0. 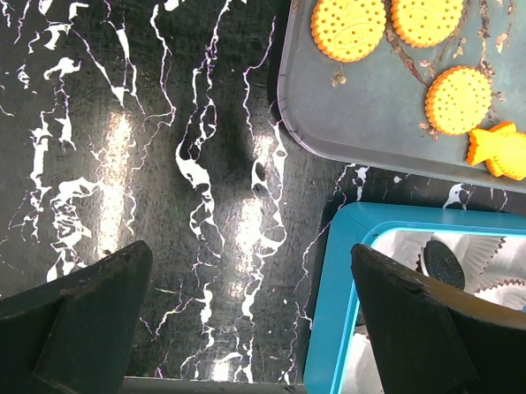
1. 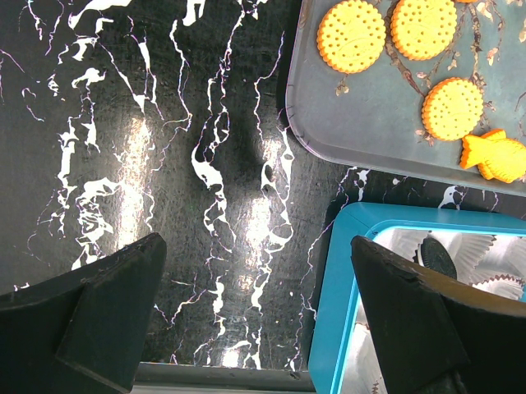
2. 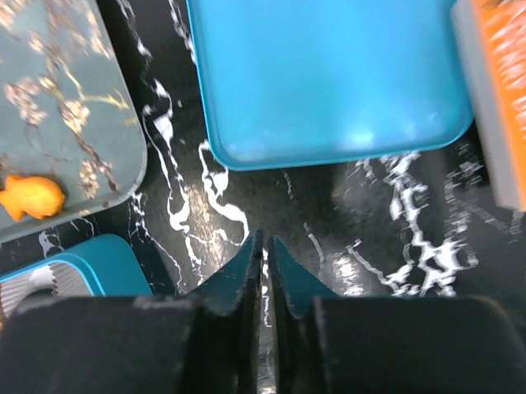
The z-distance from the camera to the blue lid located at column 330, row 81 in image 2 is 23.5 cm.
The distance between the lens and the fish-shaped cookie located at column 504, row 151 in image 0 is 26.2 cm.
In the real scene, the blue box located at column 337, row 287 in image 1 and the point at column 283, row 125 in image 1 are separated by 13.4 cm, point to point.
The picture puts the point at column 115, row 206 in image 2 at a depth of 28.0 cm.
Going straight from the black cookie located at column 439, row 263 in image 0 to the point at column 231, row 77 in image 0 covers 21.0 cm.
